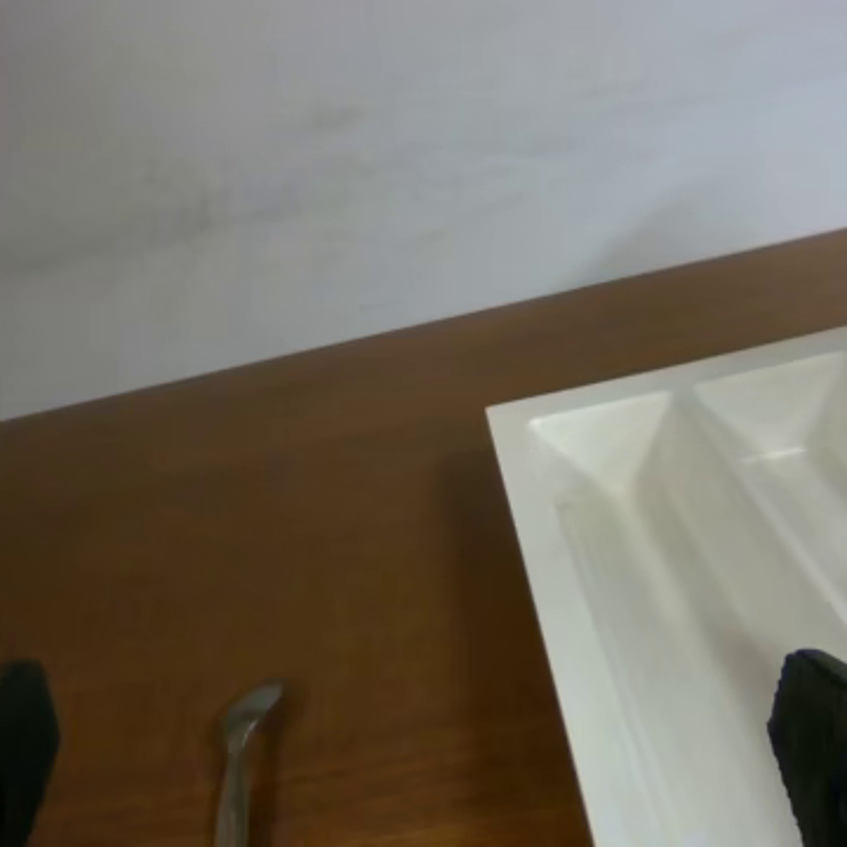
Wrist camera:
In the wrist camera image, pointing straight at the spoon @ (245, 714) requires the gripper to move down.
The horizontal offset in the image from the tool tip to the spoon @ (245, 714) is seven centimetres to the left.
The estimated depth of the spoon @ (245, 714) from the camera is thirty-one centimetres.
